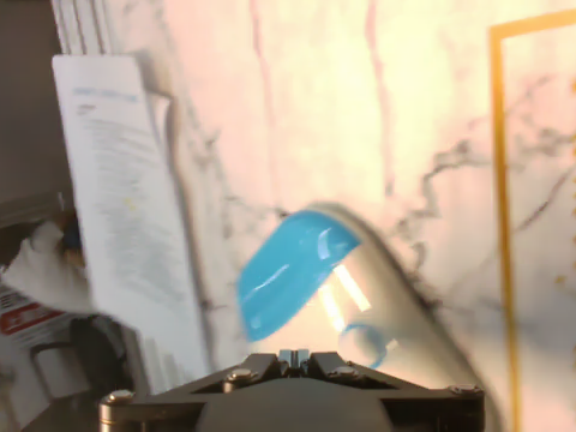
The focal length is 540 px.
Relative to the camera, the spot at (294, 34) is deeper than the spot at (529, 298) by 5.9 cm.
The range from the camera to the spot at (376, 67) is 28.0 cm.
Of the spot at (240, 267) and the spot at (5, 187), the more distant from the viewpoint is the spot at (5, 187).
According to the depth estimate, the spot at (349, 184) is 32.3 cm from the camera.
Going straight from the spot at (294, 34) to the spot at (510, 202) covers 15.6 cm.
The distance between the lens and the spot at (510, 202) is 24.8 cm.
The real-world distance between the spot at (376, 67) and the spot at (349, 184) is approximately 7.3 cm.
